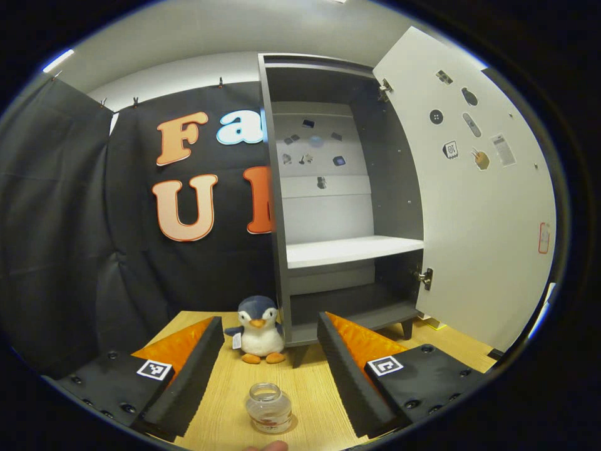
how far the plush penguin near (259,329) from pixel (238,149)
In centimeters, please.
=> Approximately 79.1 centimetres.
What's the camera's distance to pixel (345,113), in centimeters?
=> Approximately 66.9 centimetres.
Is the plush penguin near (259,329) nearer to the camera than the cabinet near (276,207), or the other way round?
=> The cabinet.
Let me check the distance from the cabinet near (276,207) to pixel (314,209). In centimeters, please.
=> Approximately 32.1 centimetres.
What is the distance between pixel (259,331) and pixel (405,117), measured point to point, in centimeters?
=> Approximately 75.2 centimetres.
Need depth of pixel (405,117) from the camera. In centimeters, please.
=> Approximately 40.6 centimetres.
